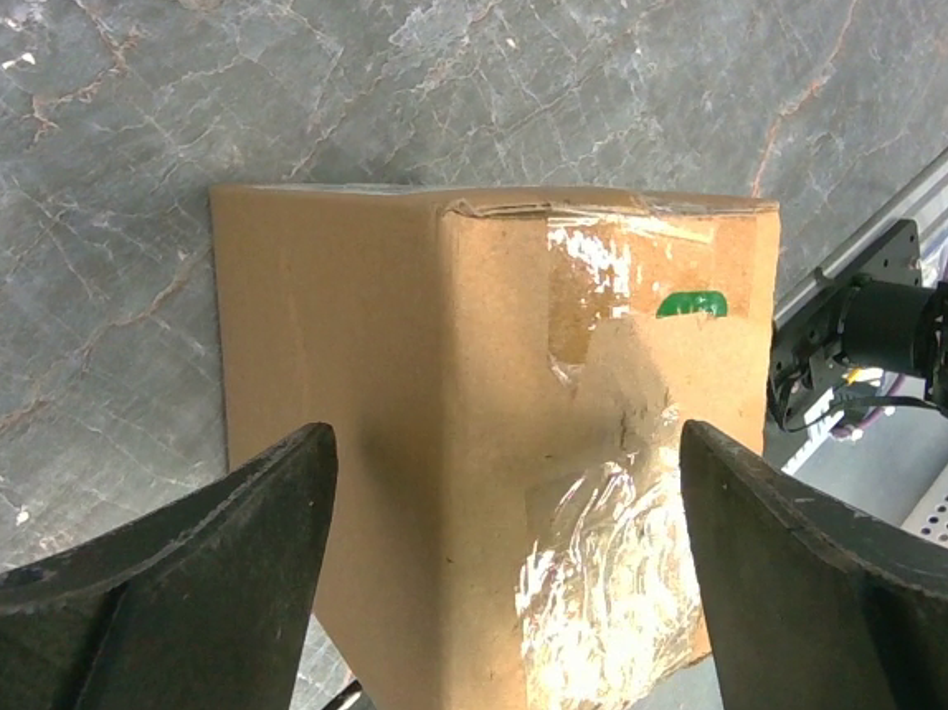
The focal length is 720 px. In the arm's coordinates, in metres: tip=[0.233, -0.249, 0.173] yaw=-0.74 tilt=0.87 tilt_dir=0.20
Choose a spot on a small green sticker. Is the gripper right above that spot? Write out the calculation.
Small green sticker: at (689, 302)
Where the gripper would land: (504, 431)
Gap right in the image ≈ 0.036 m
Gap up in the image ≈ 0.026 m
Image right, in the arm's axes = (cos(yaw), sin(yaw)) = (cos(-0.74), sin(-0.74)) = (0.738, -0.674)
Image up, in the arm's axes = (-sin(yaw), cos(yaw)) = (0.674, 0.738)
Move = gap right · image right + gap up · image up = 0.036 · (0.738, -0.674) + 0.026 · (0.674, 0.738) = (0.044, -0.005) m
New position = tip + move = (0.233, -0.249) + (0.044, -0.005) = (0.277, -0.254) m
Distance to move = √(0.044² + (-0.005)²) = 0.044 m
Lined up (within 0.02 m)? 0.044 ≥ 0.02, so no
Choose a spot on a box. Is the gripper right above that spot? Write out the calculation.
Box: at (441, 322)
Where the gripper would land: (504, 431)
Gap right in the image ≈ -0.021 m
Gap up in the image ≈ 0.027 m
Image right, in the arm's axes = (cos(yaw), sin(yaw)) = (cos(-0.74), sin(-0.74)) = (0.738, -0.674)
Image up, in the arm's axes = (-sin(yaw), cos(yaw)) = (0.674, 0.738)
Move = gap right · image right + gap up · image up = -0.021 · (0.738, -0.674) + 0.027 · (0.674, 0.738) = (0.003, 0.034) m
New position = tip + move = (0.233, -0.249) + (0.003, 0.034) = (0.236, -0.215) m
Distance to move = √(0.003² + 0.034²) = 0.034 m
Lined up (within 0.02 m)? 0.034 ≥ 0.02, so no
